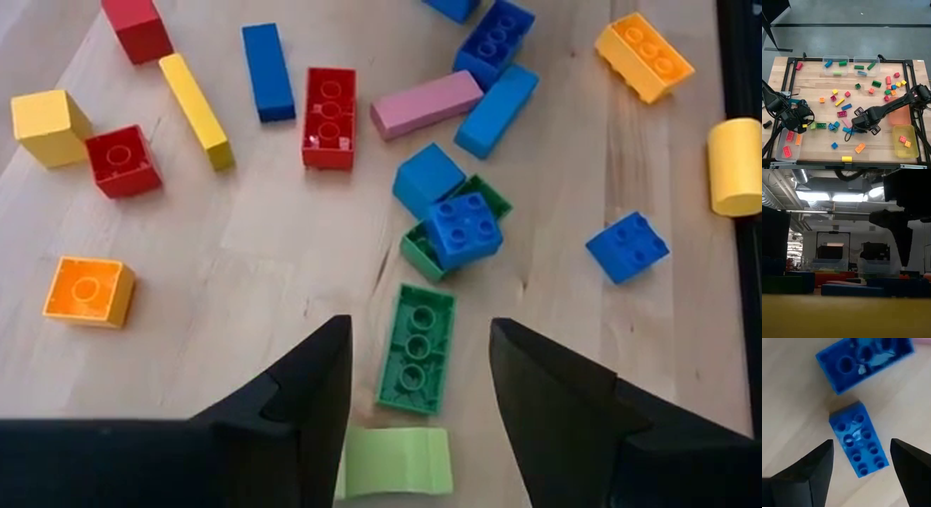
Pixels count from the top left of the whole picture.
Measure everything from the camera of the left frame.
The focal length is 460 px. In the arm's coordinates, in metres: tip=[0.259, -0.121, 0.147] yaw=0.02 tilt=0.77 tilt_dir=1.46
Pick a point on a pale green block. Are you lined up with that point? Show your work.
Pale green block: at (396, 462)
Where the gripper would land if lowered straight down: (353, 406)
Gap right in the picture ≈ 0.020 m
Gap up in the picture ≈ -0.028 m
Picture right, in the arm's axes = (cos(yaw), sin(yaw)) = (cos(0.02), sin(0.02)) = (1.000, 0.020)
Picture up, in the arm's axes = (-sin(yaw), cos(yaw)) = (-0.020, 1.000)
Move = gap right * picture right + gap up * picture up = 0.020 * (1.000, 0.020) + (-0.028) * (-0.020, 1.000) = (0.021, -0.028) m
Target = tip + move = (0.259, -0.121) + (0.021, -0.028) = (0.280, -0.149) m
Length of the move = sqrt(0.021^2 + (-0.028)^2) = 0.035 m
Lined up (within 0.02 m)? 0.035 >= 0.02, so no
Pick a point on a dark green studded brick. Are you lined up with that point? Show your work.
Dark green studded brick: at (416, 350)
Where the gripper would land if lowered straight down: (353, 406)
Gap right in the picture ≈ 0.032 m
Gap up in the picture ≈ 0.026 m
Picture right, in the arm's axes = (cos(yaw), sin(yaw)) = (cos(0.02), sin(0.02)) = (1.000, 0.020)
Picture up, in the arm's axes = (-sin(yaw), cos(yaw)) = (-0.020, 1.000)
Move = gap right * picture right + gap up * picture up = 0.032 * (1.000, 0.020) + 0.026 * (-0.020, 1.000) = (0.031, 0.027) m
Target = tip + move = (0.259, -0.121) + (0.031, 0.027) = (0.290, -0.094) m
Length of the move = sqrt(0.031^2 + 0.027^2) = 0.041 m
Lined up (within 0.02 m)? 0.041 >= 0.02, so no
